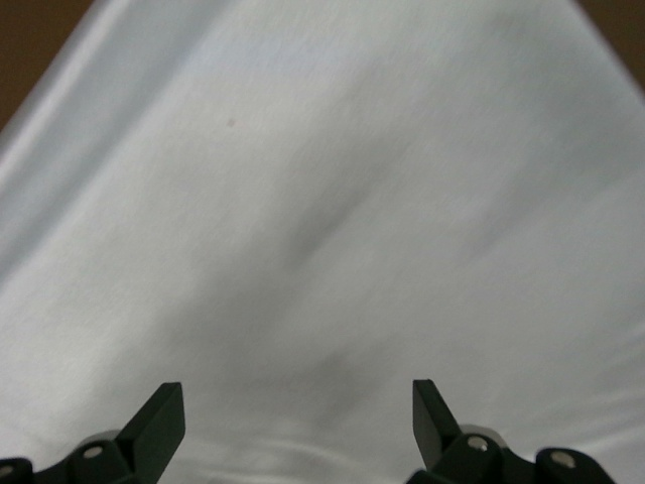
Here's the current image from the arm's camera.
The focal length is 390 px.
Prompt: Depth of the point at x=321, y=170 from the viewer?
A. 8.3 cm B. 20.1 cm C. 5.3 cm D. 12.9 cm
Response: B.

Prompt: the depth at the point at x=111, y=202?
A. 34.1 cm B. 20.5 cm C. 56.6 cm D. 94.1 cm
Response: B.

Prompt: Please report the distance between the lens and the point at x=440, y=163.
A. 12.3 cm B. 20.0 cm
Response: B.

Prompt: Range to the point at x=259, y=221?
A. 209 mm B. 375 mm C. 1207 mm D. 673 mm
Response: A.

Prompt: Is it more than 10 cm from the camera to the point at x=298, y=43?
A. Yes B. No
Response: A.

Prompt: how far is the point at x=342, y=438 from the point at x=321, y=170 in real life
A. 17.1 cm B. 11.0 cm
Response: A.

